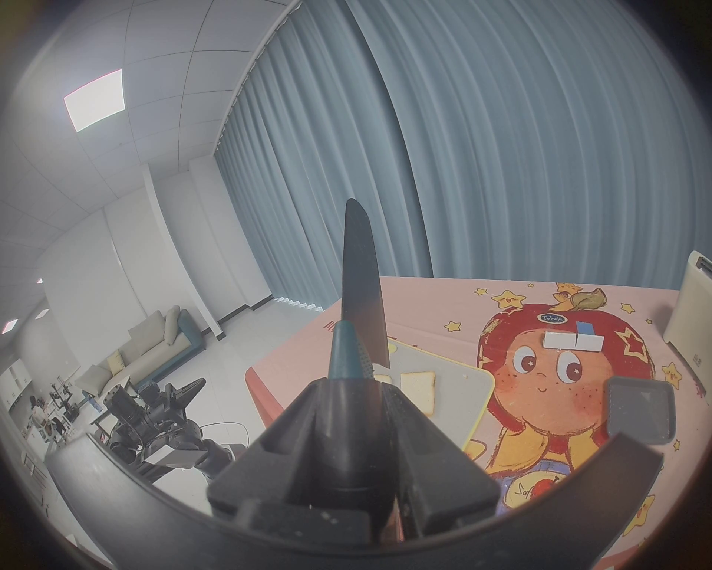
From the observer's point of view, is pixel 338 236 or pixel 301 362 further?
pixel 338 236

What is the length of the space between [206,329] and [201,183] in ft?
8.275

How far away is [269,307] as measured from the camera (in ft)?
10.184

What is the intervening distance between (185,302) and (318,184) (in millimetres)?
2999

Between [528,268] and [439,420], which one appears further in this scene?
[528,268]

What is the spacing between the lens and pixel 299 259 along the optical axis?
2140 mm

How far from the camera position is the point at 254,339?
7.554 feet

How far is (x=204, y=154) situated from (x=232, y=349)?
3.171 meters

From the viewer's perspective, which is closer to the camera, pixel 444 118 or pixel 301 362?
pixel 301 362

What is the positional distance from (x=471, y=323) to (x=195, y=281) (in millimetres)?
3789

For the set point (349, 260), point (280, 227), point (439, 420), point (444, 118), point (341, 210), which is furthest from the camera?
point (280, 227)

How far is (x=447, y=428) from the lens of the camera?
21.1cm

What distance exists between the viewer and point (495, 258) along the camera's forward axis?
0.882 metres

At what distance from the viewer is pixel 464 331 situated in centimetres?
36.8

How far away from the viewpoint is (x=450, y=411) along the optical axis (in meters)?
0.232

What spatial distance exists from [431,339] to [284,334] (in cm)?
213.7

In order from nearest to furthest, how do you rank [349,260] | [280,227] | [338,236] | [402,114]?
1. [349,260]
2. [402,114]
3. [338,236]
4. [280,227]

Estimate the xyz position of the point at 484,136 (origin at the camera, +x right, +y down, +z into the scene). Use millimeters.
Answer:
(571, -669, 630)

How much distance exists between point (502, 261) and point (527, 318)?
691 mm

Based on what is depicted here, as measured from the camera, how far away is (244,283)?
317.8cm

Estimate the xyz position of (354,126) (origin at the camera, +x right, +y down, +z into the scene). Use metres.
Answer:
(-0.013, -0.943, 0.944)

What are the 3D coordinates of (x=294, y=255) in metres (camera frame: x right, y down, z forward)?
(-0.725, -0.347, 2.177)

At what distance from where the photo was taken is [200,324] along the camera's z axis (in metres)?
2.764
